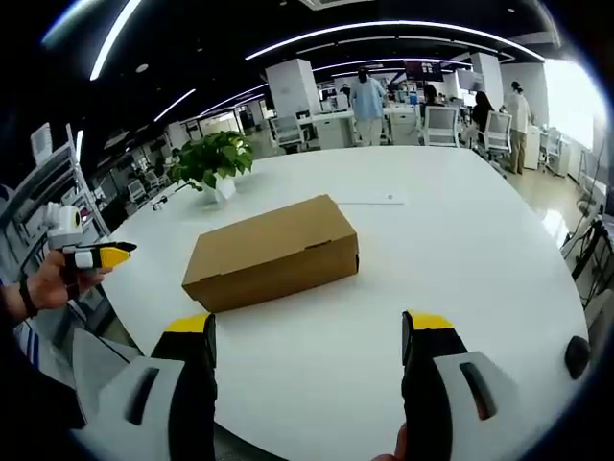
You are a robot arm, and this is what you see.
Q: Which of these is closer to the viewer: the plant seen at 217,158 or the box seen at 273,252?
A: The box
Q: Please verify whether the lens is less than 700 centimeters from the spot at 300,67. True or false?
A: True
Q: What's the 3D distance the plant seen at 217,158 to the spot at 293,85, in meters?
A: About 5.094 meters
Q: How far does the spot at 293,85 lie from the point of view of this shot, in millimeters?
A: About 4404 millimeters
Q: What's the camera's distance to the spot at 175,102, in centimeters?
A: About 395.6 centimeters
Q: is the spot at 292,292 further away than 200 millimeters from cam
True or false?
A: True
